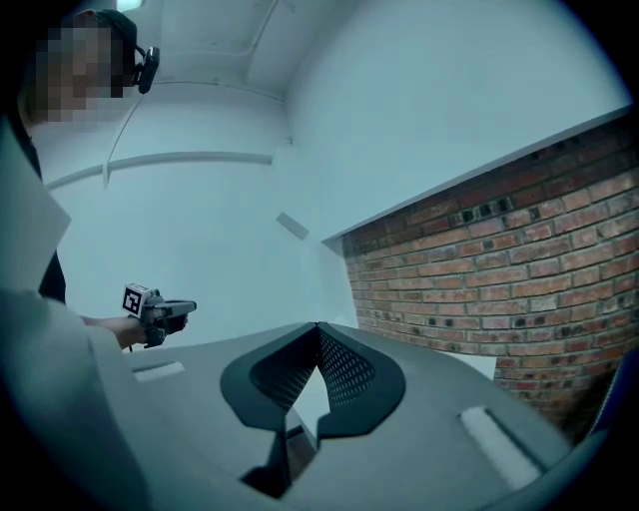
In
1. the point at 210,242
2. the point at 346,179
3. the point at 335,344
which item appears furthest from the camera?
the point at 210,242

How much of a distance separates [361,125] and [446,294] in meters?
0.81

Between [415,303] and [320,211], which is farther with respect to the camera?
[320,211]

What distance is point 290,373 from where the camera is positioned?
0.07m

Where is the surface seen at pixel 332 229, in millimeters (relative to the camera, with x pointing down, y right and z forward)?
(-113, 62, 838)

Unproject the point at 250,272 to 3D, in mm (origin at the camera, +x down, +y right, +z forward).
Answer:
(146, -437, 856)

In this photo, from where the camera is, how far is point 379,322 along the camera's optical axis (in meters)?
0.80

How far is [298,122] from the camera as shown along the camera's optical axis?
1.00m

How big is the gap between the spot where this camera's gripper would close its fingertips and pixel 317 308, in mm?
899

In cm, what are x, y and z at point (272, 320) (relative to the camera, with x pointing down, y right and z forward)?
(44.5, -30.9, 85.2)

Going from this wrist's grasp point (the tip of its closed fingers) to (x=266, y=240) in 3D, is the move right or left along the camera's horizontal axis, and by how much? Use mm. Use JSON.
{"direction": "left", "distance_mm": 358}

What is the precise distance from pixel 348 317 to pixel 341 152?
993mm

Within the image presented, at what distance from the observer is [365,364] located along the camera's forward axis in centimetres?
6.0

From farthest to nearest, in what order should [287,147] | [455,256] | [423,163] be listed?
[287,147] → [455,256] → [423,163]

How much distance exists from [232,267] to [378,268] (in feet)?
2.77

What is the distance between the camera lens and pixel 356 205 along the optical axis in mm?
662

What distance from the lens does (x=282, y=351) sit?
69 millimetres

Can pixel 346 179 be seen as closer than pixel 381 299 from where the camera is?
Yes

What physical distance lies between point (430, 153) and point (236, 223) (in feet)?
3.38

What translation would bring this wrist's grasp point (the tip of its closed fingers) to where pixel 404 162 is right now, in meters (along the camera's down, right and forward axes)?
(-0.353, 0.292, 0.330)

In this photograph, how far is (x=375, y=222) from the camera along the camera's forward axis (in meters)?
0.77

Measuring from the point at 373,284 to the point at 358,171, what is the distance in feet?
1.98

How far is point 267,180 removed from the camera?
3.382 feet

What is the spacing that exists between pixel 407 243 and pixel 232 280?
957 mm

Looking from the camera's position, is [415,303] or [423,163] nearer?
[423,163]

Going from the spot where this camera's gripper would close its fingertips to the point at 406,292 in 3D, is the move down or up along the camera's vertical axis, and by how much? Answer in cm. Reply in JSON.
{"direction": "down", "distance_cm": 15.8}

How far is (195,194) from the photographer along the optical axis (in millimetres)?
768
